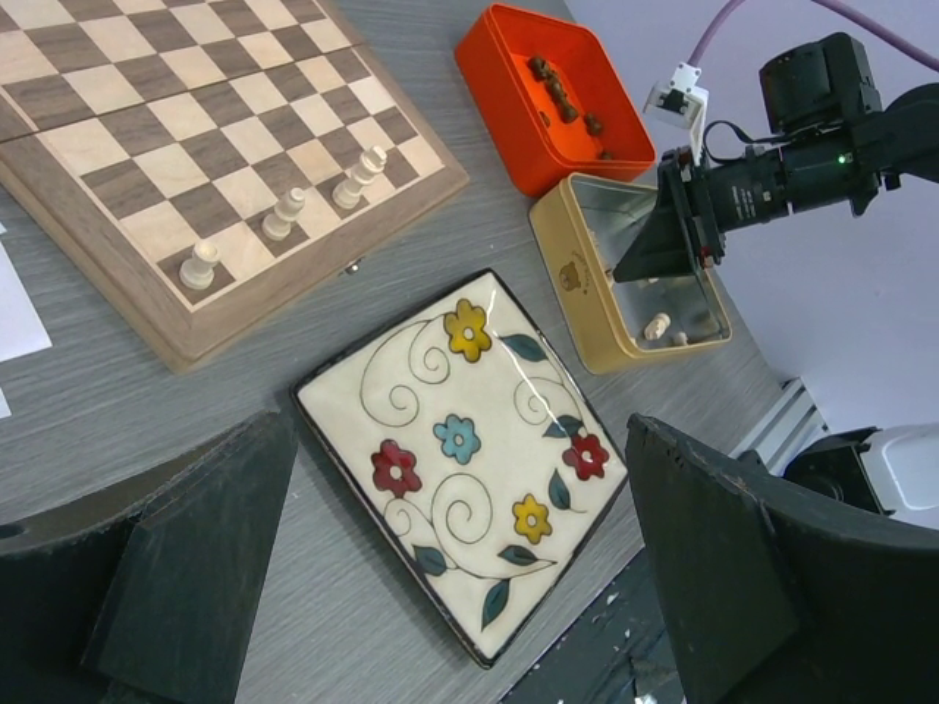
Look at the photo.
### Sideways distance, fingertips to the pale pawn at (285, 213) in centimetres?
left 10.4

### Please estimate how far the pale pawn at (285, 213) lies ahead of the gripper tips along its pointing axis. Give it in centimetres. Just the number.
20.0

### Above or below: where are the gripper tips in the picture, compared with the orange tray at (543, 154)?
below

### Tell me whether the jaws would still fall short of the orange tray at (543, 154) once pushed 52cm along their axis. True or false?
false

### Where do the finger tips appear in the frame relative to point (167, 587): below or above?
above

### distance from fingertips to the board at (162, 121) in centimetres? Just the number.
30.9

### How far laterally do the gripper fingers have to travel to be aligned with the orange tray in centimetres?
right 7.4

